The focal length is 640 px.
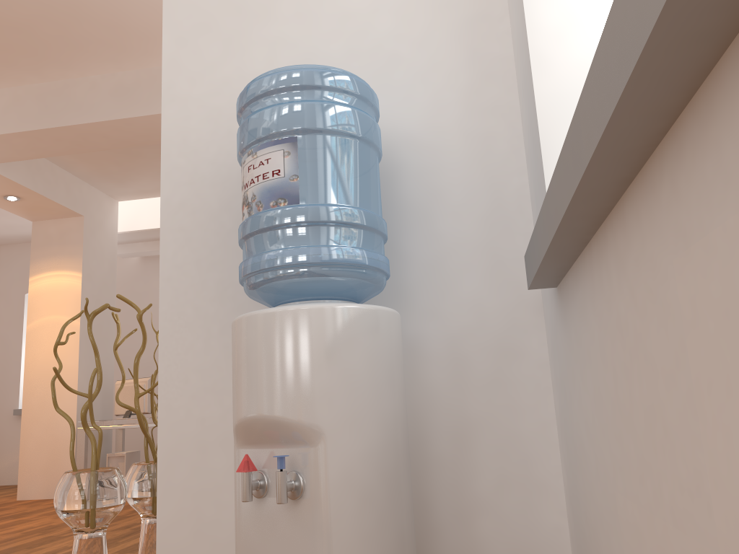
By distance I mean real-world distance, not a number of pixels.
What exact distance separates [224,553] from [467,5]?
5.76 ft

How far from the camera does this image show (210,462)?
1811mm

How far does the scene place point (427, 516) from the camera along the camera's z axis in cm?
169

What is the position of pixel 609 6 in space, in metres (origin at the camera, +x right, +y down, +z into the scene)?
(0.59, -0.67, 1.58)

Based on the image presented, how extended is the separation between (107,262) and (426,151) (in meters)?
6.49

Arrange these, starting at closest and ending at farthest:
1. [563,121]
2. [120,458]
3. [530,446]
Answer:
1. [563,121]
2. [530,446]
3. [120,458]

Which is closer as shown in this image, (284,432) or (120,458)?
(284,432)

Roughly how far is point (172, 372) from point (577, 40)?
142 centimetres

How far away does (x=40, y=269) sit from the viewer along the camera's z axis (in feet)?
23.2

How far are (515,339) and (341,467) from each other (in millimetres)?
666

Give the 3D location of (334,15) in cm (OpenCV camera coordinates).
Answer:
(-11, -83, 204)

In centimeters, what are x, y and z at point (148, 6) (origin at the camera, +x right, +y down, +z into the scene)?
(-147, -180, 426)

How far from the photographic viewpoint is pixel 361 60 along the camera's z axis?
1991mm

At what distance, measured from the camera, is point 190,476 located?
1.81m

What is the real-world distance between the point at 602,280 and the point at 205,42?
1.61 metres

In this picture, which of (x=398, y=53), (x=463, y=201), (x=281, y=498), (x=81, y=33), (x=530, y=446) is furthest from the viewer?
(x=81, y=33)

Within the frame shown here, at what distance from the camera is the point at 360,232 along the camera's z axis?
149 centimetres

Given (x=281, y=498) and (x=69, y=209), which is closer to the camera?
(x=281, y=498)

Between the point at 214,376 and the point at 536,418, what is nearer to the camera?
the point at 536,418

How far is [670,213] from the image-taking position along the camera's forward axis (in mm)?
661

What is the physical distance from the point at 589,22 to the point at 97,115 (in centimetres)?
435

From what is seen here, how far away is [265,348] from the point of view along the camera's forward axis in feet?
4.55

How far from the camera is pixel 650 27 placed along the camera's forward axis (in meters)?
0.47
